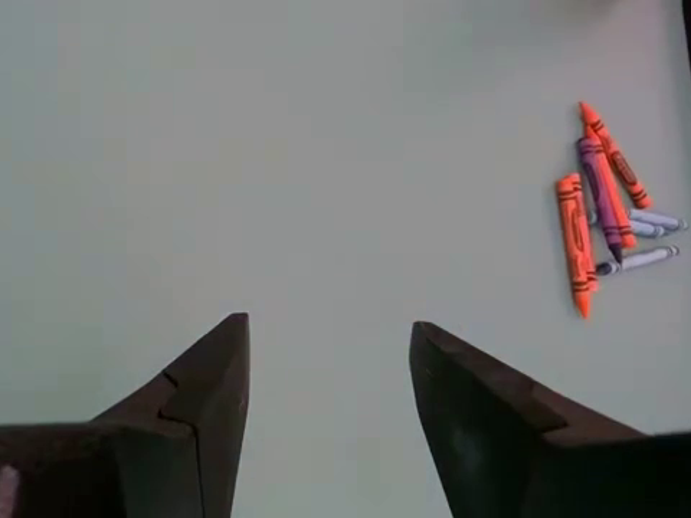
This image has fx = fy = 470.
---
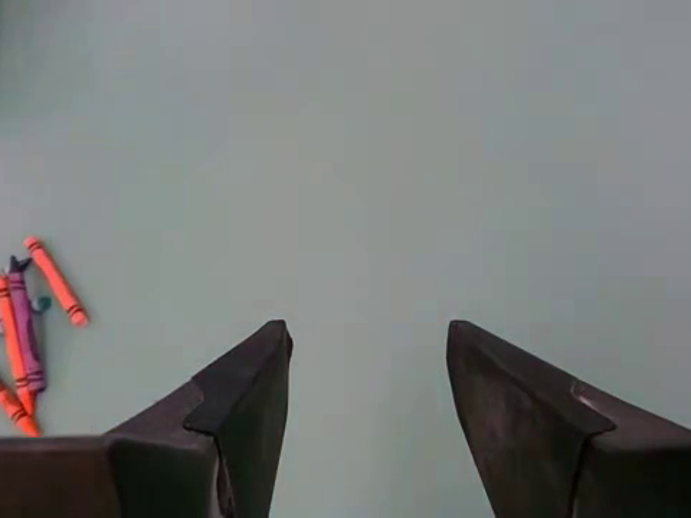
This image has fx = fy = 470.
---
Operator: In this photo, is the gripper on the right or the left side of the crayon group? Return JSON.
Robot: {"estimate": "right"}
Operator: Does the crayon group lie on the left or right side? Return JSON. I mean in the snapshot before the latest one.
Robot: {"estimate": "right"}
